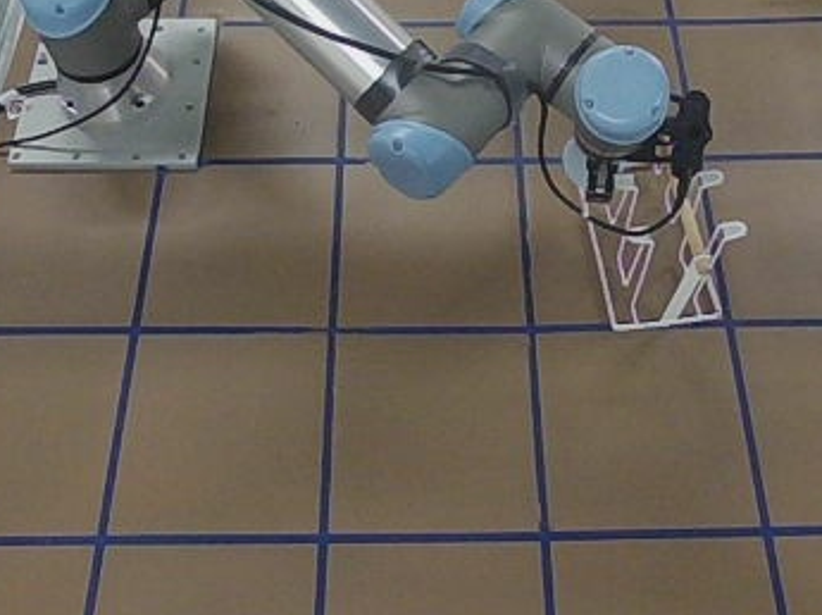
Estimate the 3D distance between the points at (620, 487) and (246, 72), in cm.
74.4
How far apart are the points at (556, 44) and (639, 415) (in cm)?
48.4
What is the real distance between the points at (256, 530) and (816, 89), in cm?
93.5
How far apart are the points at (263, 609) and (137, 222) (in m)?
0.50
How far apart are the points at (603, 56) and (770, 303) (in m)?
0.52
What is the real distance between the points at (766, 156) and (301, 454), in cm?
71.6
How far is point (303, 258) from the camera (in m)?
1.11
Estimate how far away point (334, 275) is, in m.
1.10
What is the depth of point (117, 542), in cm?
94.4
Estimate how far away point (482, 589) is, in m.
0.92
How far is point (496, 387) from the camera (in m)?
1.03
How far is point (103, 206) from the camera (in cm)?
115.0
